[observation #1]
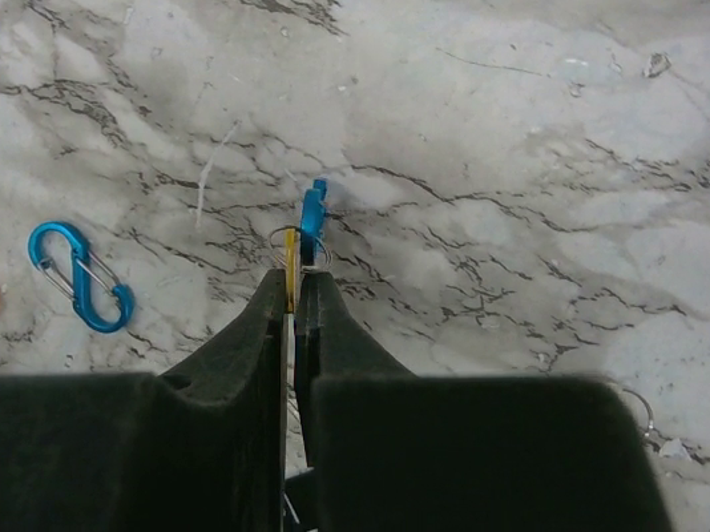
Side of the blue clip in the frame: left.
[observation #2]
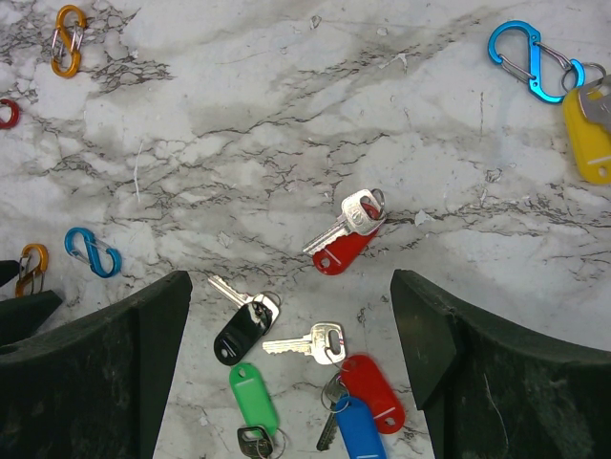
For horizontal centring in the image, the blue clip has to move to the right.
